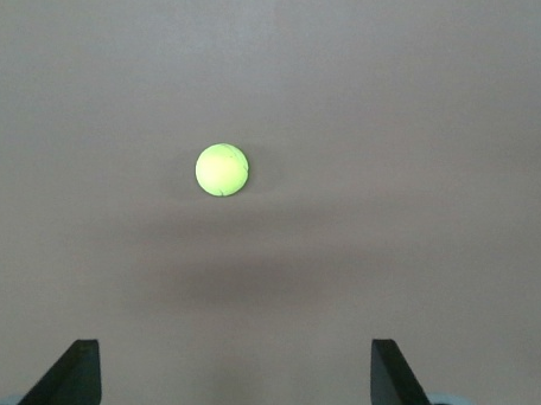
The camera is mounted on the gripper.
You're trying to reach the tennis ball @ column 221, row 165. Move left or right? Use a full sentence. In this image, the tennis ball @ column 221, row 165 sits on the gripper's left.
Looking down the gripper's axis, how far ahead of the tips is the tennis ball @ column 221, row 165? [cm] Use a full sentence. Depth-wise, along the approach, the tennis ball @ column 221, row 165 lies in front of the fingers by 40.8 cm.
